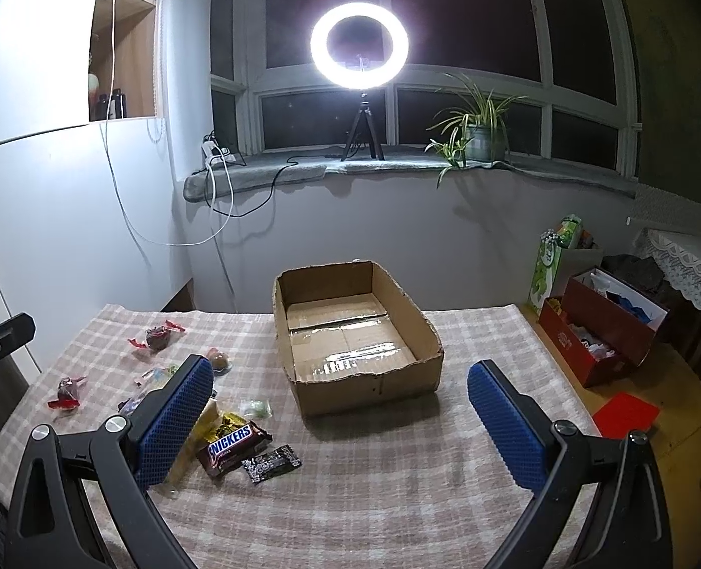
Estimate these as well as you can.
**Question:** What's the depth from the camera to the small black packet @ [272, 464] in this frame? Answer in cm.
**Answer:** 24.4cm.

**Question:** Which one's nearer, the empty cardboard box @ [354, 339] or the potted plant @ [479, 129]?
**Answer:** The empty cardboard box.

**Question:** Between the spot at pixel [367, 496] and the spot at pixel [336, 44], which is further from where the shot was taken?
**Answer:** The spot at pixel [336, 44].

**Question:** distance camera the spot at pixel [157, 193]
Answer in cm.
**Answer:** 68.8cm.

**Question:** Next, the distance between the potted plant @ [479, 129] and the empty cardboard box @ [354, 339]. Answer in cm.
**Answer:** 61.2cm.

